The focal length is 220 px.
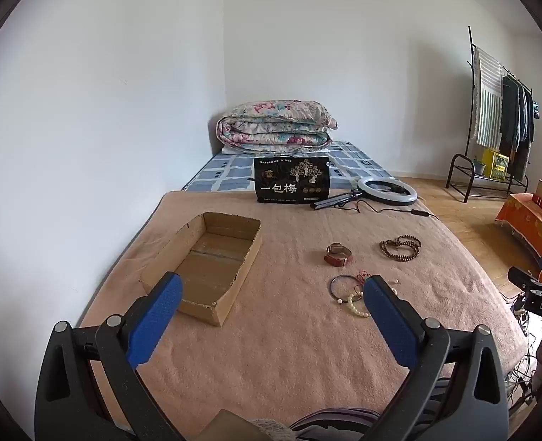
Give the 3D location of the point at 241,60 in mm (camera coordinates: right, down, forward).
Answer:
(-232, -1261, 1391)

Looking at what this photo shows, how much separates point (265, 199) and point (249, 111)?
0.74 metres

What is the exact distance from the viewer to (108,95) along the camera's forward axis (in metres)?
0.37

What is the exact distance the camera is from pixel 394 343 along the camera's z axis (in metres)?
0.07

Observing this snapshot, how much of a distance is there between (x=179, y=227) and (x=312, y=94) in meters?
1.52

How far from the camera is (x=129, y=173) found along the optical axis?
20.84 inches

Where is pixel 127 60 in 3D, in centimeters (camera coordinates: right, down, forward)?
(-41.5, -45.6, 39.9)

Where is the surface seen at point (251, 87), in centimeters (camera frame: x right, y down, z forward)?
(-15.3, -105.4, 151.6)

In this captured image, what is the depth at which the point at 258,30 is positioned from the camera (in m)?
1.24

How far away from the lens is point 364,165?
1126 mm

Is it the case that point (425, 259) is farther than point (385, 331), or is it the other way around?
point (425, 259)

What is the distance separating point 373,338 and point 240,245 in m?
0.36

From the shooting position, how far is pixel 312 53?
1.35 meters

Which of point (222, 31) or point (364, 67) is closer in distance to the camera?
point (222, 31)

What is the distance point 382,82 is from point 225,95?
134.7cm

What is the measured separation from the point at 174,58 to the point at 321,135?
37.58 inches

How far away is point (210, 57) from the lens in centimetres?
107.8

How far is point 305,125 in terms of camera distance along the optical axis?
4.030 ft

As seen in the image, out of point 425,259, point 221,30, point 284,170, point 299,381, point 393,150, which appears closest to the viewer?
point 299,381

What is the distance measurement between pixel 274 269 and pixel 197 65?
1.12 meters

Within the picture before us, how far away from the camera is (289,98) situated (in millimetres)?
1560

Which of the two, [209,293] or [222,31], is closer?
[209,293]

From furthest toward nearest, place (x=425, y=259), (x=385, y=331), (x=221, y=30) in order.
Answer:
(x=221, y=30) → (x=425, y=259) → (x=385, y=331)
